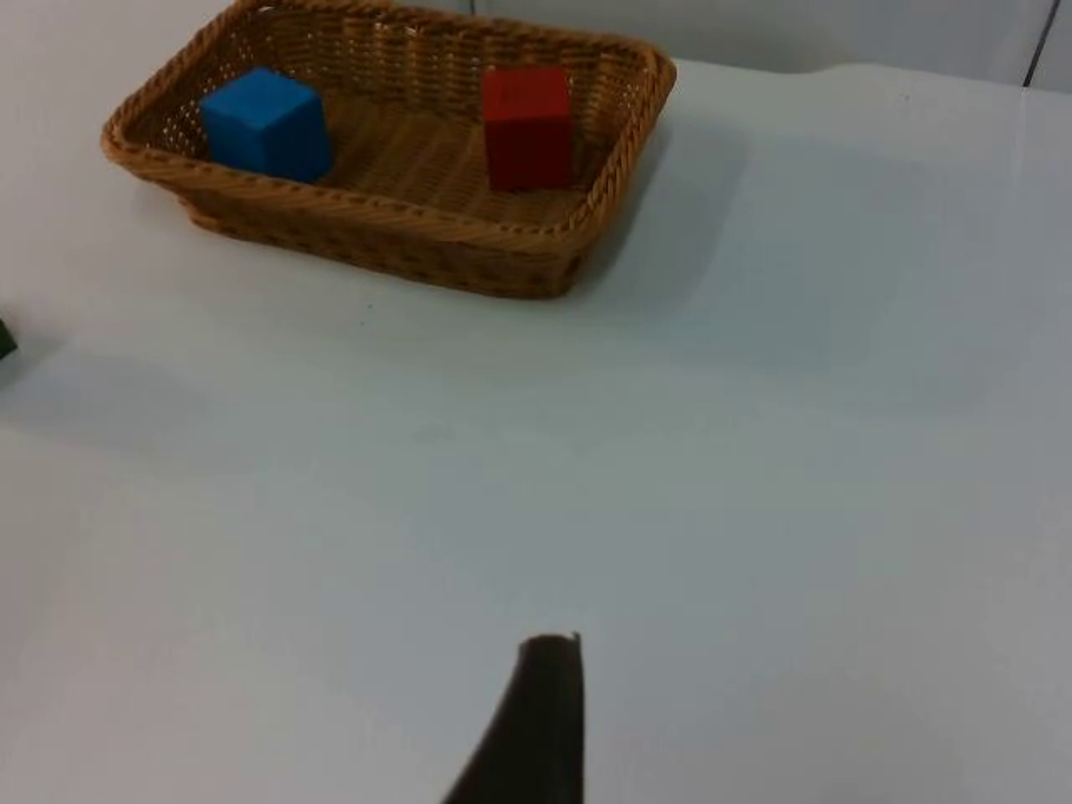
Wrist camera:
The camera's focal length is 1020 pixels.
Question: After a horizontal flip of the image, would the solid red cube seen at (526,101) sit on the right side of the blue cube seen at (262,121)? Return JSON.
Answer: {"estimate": "no"}

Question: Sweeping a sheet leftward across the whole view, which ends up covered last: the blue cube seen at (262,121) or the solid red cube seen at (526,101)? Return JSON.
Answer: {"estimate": "the blue cube"}

